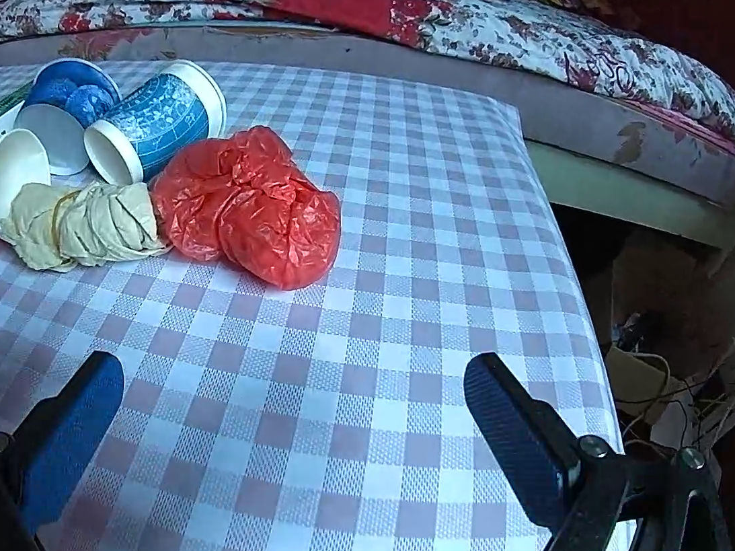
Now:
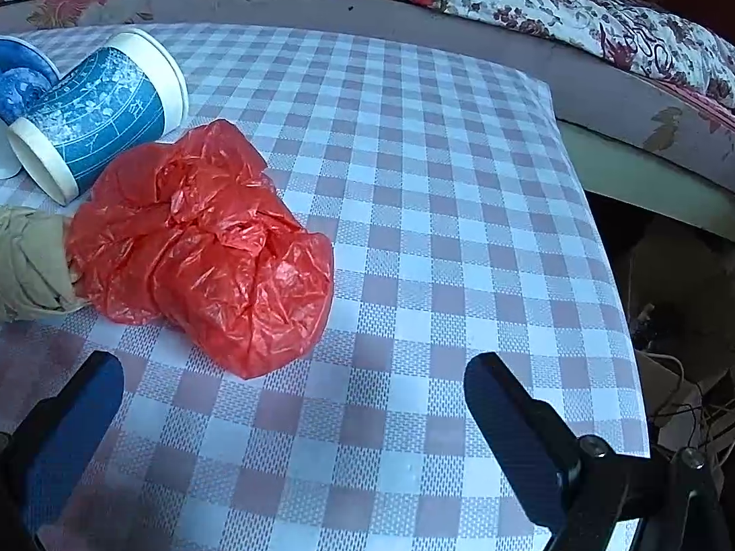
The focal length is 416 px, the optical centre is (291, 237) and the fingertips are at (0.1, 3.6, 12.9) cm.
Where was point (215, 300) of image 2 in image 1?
[266, 225]
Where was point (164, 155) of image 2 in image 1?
[222, 145]
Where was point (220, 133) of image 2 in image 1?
[258, 133]
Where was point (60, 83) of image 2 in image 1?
[129, 98]
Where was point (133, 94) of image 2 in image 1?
[188, 109]
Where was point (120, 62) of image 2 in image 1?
[177, 84]
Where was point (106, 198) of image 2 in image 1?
[178, 174]
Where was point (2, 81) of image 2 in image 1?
[78, 93]
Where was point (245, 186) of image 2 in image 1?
[279, 164]
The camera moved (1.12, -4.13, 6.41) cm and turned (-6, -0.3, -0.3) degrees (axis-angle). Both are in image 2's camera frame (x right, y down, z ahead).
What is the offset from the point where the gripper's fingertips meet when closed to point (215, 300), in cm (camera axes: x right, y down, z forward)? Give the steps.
Same point in image 1: (266, 225)
Lens distortion: small
Without the rotation = (266, 225) rotated by (6, 0.3, 0.3) degrees = (268, 181)
Disparity in y = 181 - 300 = -119 px
Pixels from centre = 181 - 237 = -56 px
Depth = (focal length · move down - pixels from centre · move ahead) / disparity = (416 · (-4.13) - (-56) · 6.41) / (-119) = (-1718.08 - (-358.96)) / (-119) = -1359.12 / (-119) = 11.4 cm
Right of the camera = (x - centre x) · depth / focal length = (215 - 291) · 11.4 / 416 = -2.1 cm
Down from the camera = (y - centre y) · depth / focal length = (300 - 237) · 11.4 / 416 = 1.7 cm
Offset = (right, down, depth) - fingertips = (-2.1, 1.7, 11.4) - (0.1, 3.6, 12.9) = (-2.2, -1.9, -1.5) cm
Would the fingertips close on that exact spot? no
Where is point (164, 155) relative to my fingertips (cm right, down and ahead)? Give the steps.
Same point in image 1: (222, 145)
Lens distortion: small
Without the rotation = (222, 145) rotated by (6, 0.3, 0.3) degrees = (223, 98)
Disparity in x = 223 - 164 = 59 px
Pixels from centre = 223 - 291 = -68 px
Depth = (focal length · move right - pixels from centre · move ahead) / disparity = (416 · 1.12 - (-68) · 6.41) / 59 = (465.92 - (-435.88)) / 59 = 901.8 / 59 = 15.3 cm
Right of the camera ≈ -4.9 cm
Down from the camera ≈ -3.2 cm
Offset = (right, down, depth) - fingertips = (-4.9, -3.2, 15.3) - (0.1, 3.6, 12.9) = (-5.0, -6.8, 2.4) cm
Would the fingertips close on that exact spot? no
